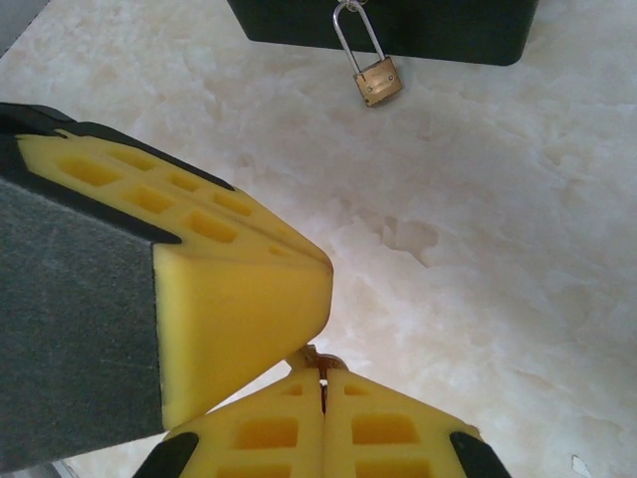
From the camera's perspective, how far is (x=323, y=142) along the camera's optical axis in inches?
12.19

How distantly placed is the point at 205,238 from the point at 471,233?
22.9 cm

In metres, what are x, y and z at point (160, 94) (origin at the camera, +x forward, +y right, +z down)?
(0.371, -0.151, -0.142)

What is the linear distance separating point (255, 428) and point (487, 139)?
0.266 meters

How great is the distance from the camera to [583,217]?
0.806 feet

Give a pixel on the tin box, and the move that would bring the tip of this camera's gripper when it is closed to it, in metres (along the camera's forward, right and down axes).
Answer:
(438,25), offset (0.179, 0.083, -0.188)

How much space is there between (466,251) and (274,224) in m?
0.198

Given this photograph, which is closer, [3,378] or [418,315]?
[3,378]

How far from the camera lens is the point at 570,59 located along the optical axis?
0.912 ft

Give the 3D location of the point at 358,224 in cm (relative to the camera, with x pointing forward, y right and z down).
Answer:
(28.3, 2.9, -1.3)

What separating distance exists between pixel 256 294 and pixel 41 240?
0.106 ft

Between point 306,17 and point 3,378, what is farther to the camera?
point 306,17

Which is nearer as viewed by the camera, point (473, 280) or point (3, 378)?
point (3, 378)

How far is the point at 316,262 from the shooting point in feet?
0.275

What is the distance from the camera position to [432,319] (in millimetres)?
251

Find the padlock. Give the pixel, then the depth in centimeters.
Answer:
[377, 81], 29.2 centimeters

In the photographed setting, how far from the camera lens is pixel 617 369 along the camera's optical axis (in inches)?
8.58

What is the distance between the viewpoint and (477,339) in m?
0.241

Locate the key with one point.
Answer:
(317,357)

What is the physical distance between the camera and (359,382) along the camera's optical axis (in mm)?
82
